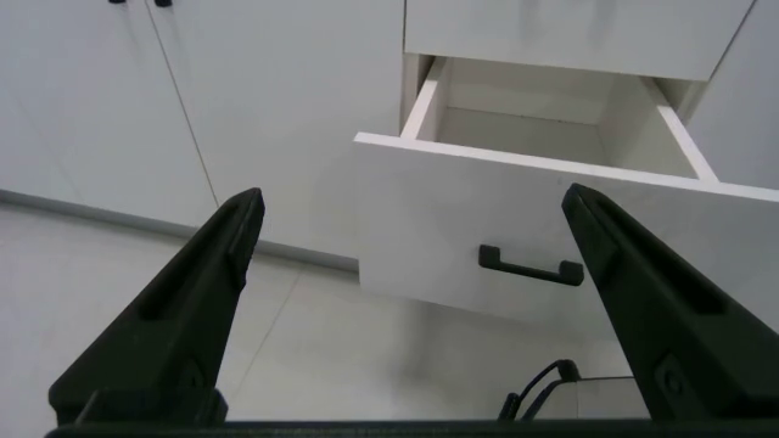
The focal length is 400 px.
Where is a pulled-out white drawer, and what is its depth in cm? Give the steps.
Position in the image: (663, 38)
Opposite edges: (405, 40), (730, 40)
Span in pixels = 730 - 405 = 325 px
Real span ≈ 36.7 cm
Depth = focal length · real span / span in pixels = 400 · 36.7 / 325 = 45.2 cm
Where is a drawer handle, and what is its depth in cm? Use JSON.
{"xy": [569, 275], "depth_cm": 38.0}
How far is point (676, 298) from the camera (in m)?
0.085
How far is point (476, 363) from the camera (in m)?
0.756
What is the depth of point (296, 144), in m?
0.664
